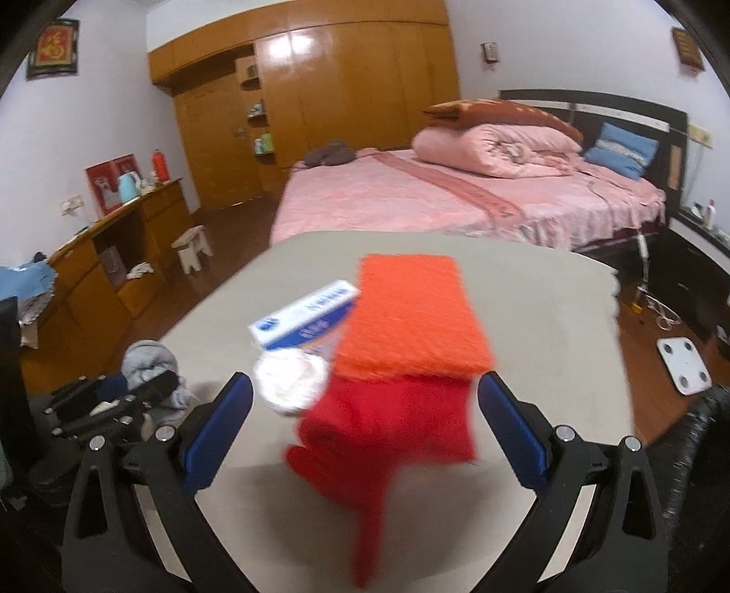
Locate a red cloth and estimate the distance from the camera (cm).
(393, 429), 15.7 centimeters
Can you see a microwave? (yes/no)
No
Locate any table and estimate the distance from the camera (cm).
(548, 329), 24.5 centimeters
